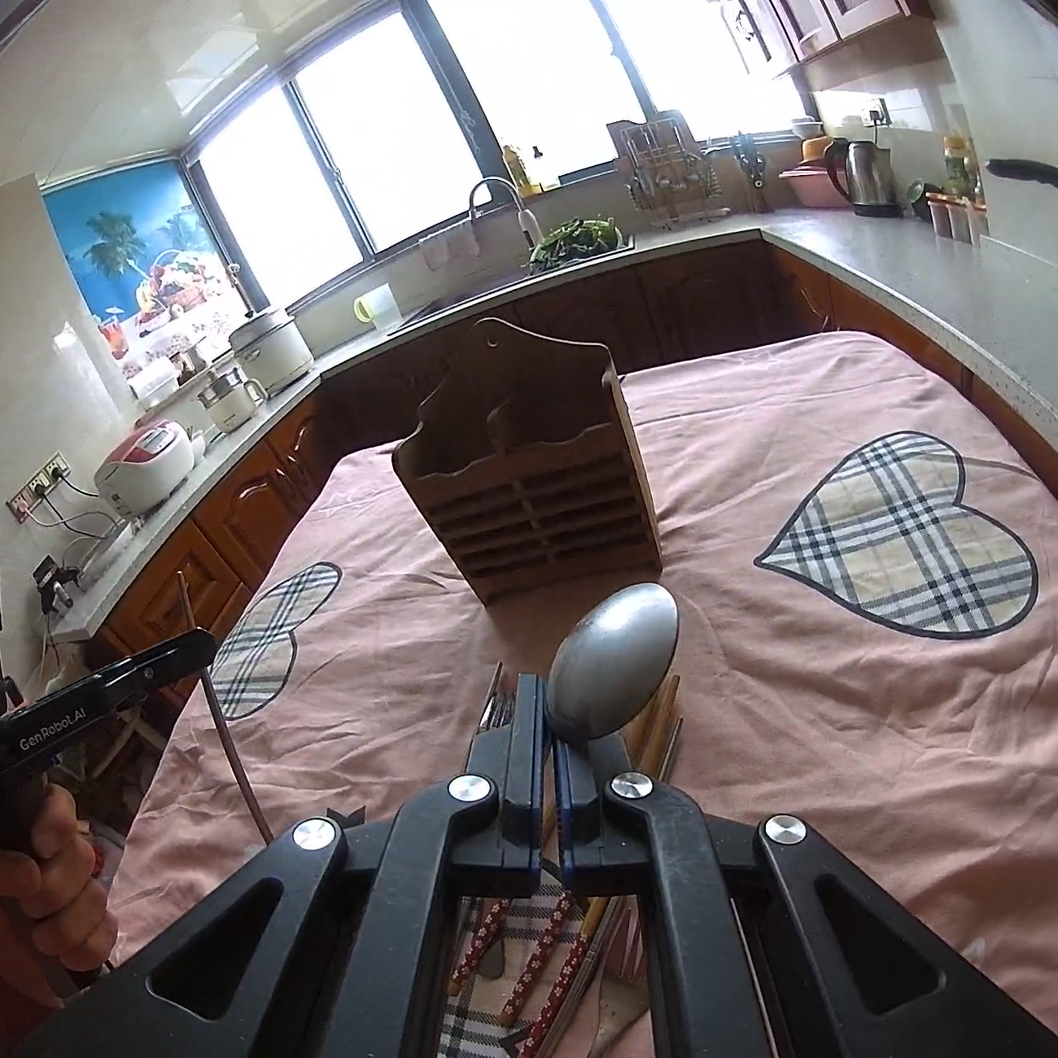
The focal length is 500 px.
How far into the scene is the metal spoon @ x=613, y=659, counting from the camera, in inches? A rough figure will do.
The depth is 4 in.
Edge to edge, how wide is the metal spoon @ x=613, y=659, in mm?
I'd say 21 mm.
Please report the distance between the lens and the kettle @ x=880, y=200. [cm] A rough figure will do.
Maybe 83 cm.
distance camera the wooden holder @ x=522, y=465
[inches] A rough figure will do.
Somewhere near 12 in.
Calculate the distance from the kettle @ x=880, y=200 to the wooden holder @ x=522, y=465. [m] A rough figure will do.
~1.37 m
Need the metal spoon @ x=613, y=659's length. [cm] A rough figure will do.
My estimate is 4 cm.
